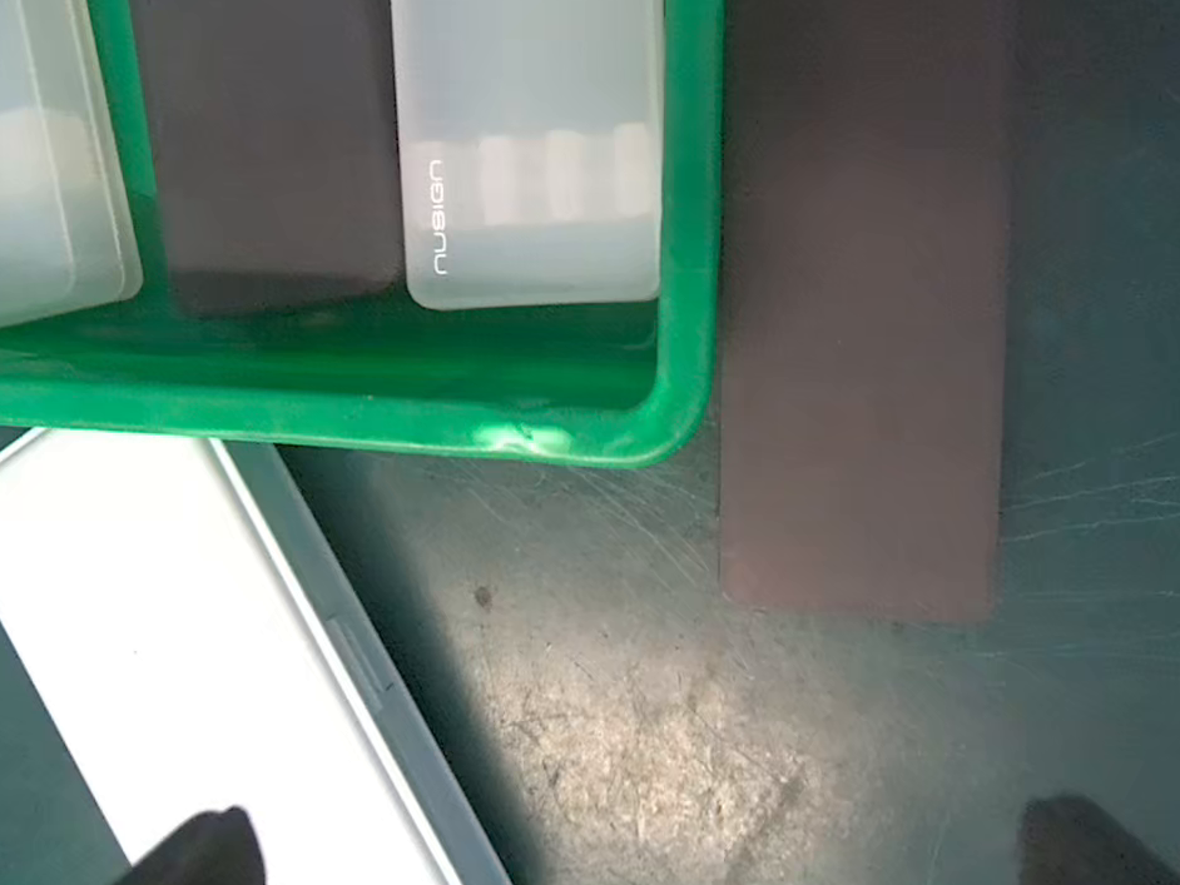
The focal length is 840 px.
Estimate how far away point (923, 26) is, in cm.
19.2
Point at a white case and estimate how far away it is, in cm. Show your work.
Pixel: (143, 547)
Endpoints: (107, 819), (390, 665)
Size in pixels = sqrt((390 - 107)**2 + (819 - 665)**2) = 322 px
True size ~ 9.4 cm
Distance = focal length * true size / size in pixels = 840 * 9.4 / 322 = 24.5 cm
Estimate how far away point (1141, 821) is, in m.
0.224
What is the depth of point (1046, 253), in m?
0.215
